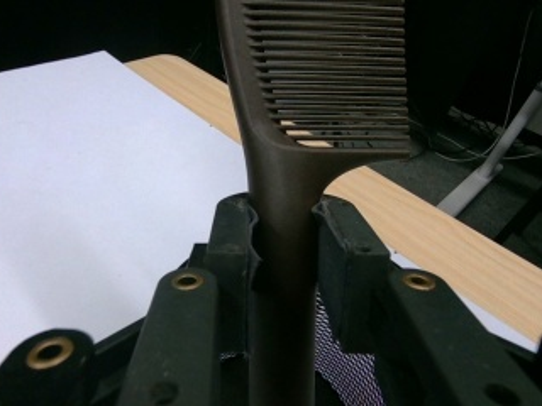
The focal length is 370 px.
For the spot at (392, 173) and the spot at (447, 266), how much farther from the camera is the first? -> 1227 mm.
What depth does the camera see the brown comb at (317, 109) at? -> 93 mm.
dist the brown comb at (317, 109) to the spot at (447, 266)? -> 235 mm.
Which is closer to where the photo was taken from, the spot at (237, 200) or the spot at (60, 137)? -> The spot at (237, 200).
